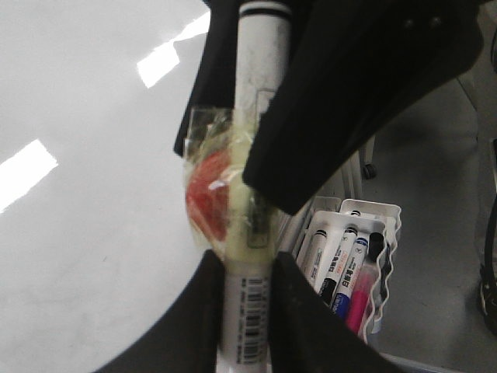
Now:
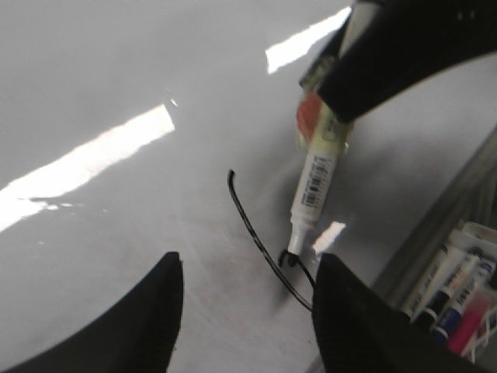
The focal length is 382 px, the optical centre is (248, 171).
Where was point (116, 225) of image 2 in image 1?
out of view
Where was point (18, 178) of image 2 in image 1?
out of view
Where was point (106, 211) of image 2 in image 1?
out of view
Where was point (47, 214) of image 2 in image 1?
out of view
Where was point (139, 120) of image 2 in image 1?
out of view
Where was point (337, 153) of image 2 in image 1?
moved
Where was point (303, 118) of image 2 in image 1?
moved
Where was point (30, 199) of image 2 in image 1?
out of view
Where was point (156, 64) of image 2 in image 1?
out of view
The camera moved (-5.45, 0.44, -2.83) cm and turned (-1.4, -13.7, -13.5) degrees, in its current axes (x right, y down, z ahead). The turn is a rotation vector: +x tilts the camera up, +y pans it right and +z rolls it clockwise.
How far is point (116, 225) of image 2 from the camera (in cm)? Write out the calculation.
Same point in image 1: out of view, so can't triangulate
Estimated depth ≈ 18.5 cm
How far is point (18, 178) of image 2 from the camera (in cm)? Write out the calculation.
Same point in image 1: out of view, so can't triangulate
Estimated depth ≈ 17.8 cm
